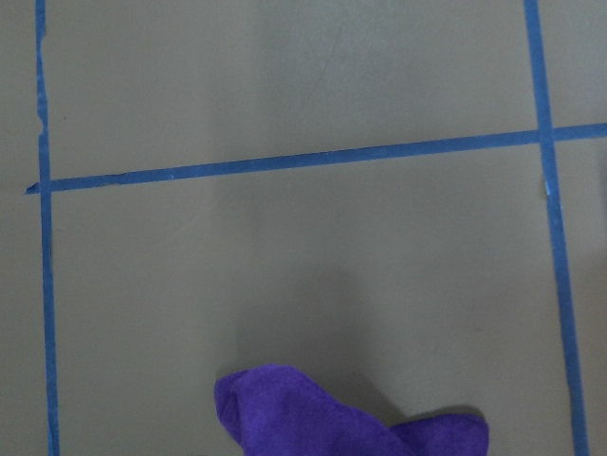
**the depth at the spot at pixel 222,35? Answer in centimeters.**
35.8 cm

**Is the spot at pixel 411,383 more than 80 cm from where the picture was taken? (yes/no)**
no

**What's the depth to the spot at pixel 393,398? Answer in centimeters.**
32.8 cm

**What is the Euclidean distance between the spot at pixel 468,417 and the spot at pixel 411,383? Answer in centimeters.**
4.4 cm

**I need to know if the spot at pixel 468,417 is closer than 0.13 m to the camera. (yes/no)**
no

